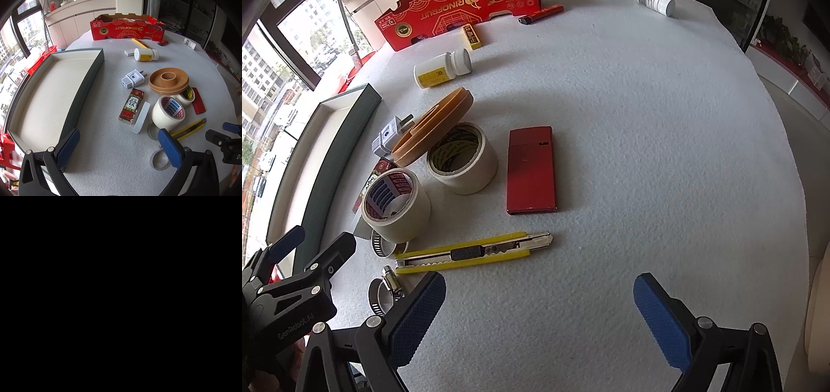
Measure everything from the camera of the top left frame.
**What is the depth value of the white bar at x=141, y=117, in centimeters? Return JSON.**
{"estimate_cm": 13.4}

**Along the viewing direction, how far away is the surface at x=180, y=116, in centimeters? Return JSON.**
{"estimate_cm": 12.3}

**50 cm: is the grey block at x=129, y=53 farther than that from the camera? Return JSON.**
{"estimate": false}

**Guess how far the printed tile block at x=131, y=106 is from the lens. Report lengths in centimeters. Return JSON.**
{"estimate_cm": 15.6}

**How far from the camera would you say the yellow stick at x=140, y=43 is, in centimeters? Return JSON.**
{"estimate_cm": 27.3}

